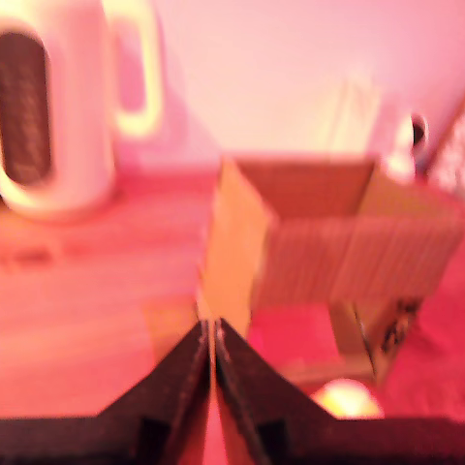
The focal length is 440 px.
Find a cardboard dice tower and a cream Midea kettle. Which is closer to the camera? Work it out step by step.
Cardboard dice tower: at (327, 254), depth ≈ 29.1 cm
Cream Midea kettle: at (53, 113), depth ≈ 47.3 cm
Compare the depths: 29.1 < 47.3
Closer: cardboard dice tower
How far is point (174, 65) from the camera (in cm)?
65.3
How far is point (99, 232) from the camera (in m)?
0.544
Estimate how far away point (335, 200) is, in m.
0.403
